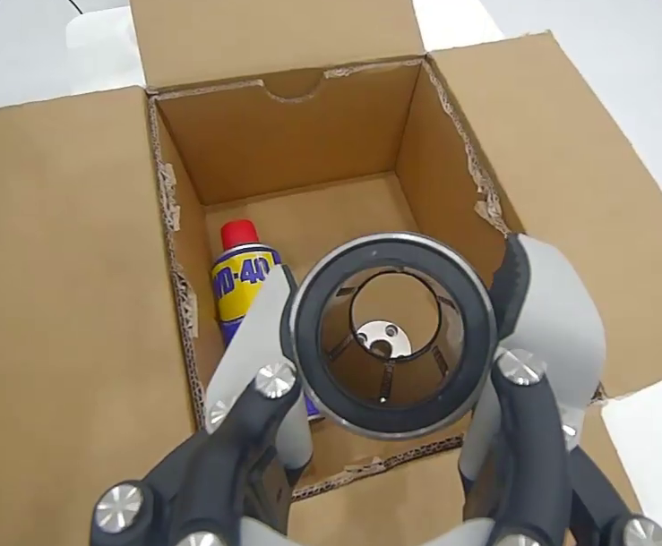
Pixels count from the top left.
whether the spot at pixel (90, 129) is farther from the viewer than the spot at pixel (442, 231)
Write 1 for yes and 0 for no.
0
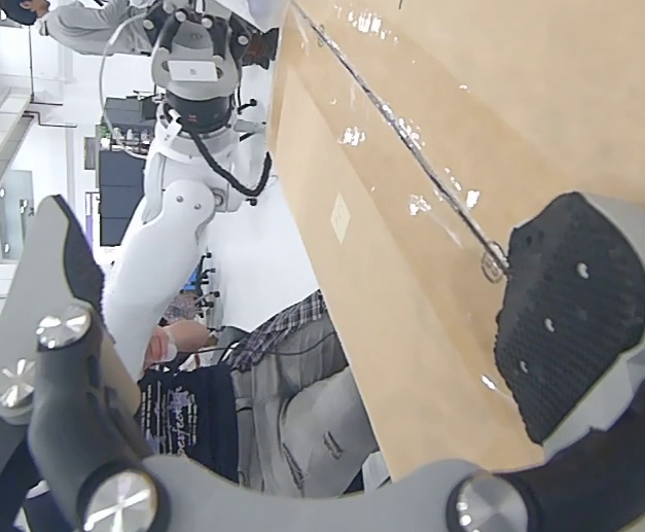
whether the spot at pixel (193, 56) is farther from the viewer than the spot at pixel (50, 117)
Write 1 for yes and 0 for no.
0
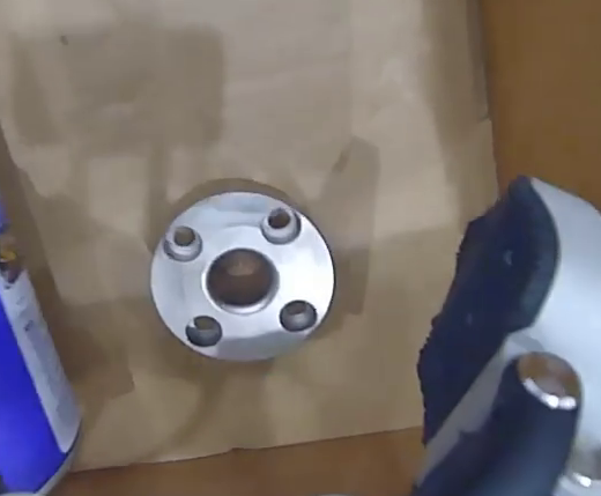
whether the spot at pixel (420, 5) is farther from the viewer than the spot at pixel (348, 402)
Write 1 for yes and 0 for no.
0
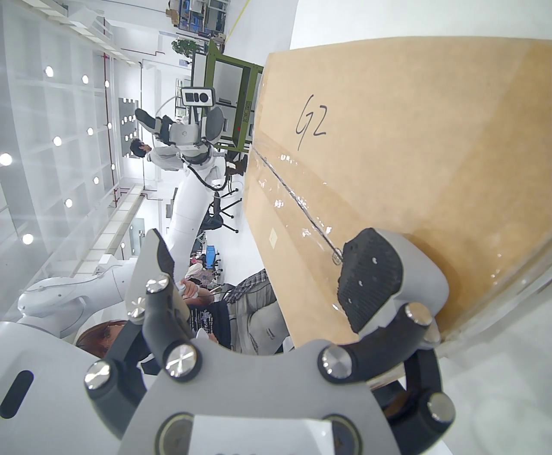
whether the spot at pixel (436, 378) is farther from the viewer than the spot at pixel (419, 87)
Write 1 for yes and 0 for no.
0
